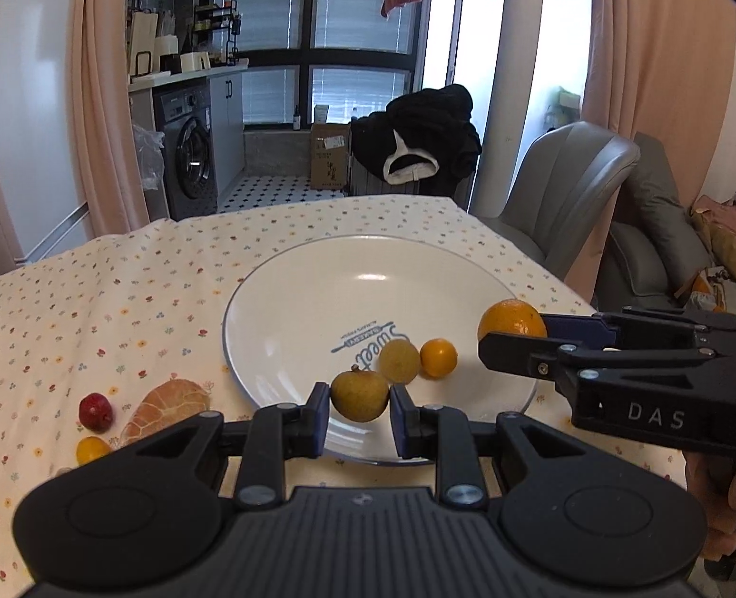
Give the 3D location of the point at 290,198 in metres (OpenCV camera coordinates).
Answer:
(-0.511, -0.669, 2.247)

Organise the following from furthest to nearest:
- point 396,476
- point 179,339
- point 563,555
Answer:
point 179,339 → point 396,476 → point 563,555

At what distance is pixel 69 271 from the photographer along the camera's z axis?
0.30 m

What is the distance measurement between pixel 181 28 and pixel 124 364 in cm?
274.2

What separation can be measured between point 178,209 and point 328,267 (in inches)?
60.10

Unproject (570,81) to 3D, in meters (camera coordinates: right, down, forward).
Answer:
(0.746, -0.803, 0.961)

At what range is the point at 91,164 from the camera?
2.553ft

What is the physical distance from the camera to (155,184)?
1216mm

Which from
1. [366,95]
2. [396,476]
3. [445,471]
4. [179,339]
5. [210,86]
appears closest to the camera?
[445,471]

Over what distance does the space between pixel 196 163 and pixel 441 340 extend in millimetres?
1829

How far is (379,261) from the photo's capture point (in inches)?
11.79

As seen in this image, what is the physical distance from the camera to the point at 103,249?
1.056ft

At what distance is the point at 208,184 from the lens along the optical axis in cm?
181.5

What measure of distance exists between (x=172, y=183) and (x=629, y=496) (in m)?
1.73

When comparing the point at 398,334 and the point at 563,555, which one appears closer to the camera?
the point at 563,555

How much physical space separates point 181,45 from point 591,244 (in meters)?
2.72

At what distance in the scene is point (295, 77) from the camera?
2.25 metres

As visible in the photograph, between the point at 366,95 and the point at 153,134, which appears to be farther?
the point at 366,95

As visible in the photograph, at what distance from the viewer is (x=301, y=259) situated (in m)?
0.28

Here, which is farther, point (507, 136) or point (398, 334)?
point (507, 136)

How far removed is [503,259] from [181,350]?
332mm

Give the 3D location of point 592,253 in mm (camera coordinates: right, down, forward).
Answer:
(791, -163, 1061)

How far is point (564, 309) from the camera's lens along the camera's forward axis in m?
0.31
